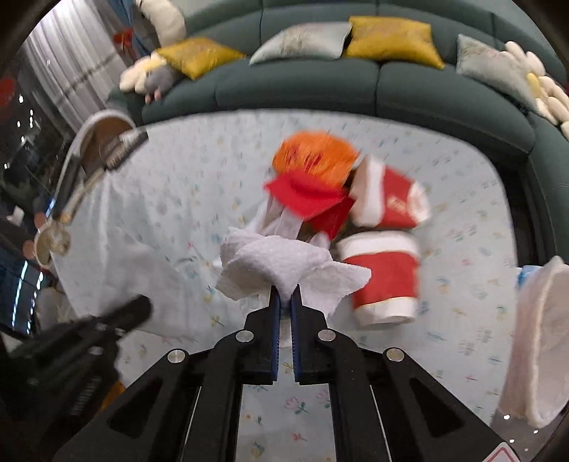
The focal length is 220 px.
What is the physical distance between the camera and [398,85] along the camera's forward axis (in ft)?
1.821

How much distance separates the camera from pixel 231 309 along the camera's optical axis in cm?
23.8

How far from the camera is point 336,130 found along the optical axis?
36.0cm

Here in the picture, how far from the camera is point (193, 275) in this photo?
0.271 metres

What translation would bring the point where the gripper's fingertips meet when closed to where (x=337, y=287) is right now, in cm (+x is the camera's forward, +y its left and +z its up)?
(0.3, -3.1, 0.6)

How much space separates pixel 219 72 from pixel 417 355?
1347 millimetres

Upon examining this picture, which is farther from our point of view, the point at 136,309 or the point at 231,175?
the point at 231,175

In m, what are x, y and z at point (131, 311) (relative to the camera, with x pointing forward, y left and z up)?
(0.116, 0.103, -0.049)

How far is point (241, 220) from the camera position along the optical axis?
0.299 meters

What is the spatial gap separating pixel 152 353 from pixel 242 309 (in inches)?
5.85

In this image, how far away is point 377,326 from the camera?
0.647 feet

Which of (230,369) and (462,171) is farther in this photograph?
(462,171)

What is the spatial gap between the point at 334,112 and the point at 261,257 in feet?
2.673

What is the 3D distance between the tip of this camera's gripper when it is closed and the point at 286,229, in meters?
0.113

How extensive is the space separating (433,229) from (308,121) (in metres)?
0.307

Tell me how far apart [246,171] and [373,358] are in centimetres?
33.5

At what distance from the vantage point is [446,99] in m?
0.489

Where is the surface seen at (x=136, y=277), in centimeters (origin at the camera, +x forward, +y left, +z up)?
(13.7, 11.3, -2.9)

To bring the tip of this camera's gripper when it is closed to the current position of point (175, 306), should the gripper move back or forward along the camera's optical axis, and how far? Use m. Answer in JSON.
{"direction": "forward", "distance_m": 0.040}

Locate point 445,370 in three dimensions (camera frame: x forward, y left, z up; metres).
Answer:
(0.153, -0.165, -0.137)

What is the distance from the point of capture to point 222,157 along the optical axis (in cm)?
38.6

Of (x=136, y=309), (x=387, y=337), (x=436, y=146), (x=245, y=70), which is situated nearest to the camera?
(x=136, y=309)

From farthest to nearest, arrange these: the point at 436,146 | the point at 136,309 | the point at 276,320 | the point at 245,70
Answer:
the point at 245,70
the point at 436,146
the point at 136,309
the point at 276,320

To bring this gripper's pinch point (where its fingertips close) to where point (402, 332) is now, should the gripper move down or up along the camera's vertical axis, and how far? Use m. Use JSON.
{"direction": "down", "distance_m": 0.059}

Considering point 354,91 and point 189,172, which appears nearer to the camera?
point 189,172

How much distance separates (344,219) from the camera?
0.222 metres

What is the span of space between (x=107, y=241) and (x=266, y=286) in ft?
1.430
